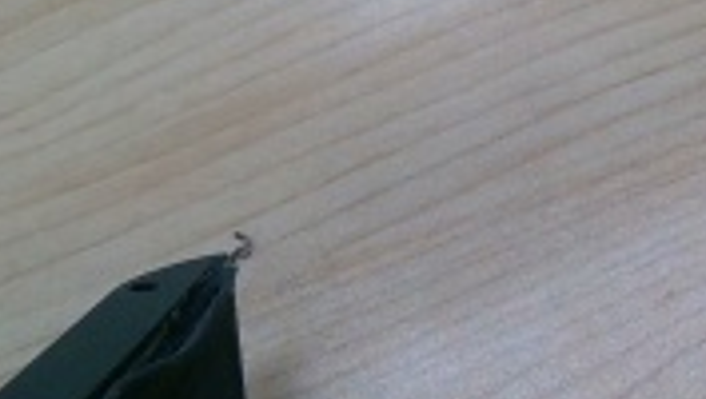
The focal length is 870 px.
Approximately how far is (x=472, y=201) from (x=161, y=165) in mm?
44

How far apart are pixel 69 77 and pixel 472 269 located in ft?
0.22

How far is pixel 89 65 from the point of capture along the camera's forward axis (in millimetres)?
139

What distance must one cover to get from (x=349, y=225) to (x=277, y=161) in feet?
0.05

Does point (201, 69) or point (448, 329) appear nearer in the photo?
point (448, 329)

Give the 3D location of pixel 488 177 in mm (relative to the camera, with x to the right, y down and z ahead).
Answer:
(19, -3, 118)

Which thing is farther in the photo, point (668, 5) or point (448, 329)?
point (668, 5)

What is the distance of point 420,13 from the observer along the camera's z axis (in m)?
0.14

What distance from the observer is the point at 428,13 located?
136mm

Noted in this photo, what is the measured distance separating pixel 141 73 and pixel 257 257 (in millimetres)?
37

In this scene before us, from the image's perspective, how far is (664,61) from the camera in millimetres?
125

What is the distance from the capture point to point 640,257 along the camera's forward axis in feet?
0.35

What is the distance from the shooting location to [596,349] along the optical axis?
103mm

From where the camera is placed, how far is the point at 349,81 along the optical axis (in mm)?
131

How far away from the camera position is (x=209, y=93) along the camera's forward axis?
0.436 ft

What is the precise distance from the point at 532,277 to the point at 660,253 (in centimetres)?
1.7

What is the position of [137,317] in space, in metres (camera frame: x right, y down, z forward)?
(-0.019, 0.011, 0.081)

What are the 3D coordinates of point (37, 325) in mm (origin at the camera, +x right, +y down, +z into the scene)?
(-39, 16, 117)

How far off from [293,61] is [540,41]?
0.04 m

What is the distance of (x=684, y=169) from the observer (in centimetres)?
11.4
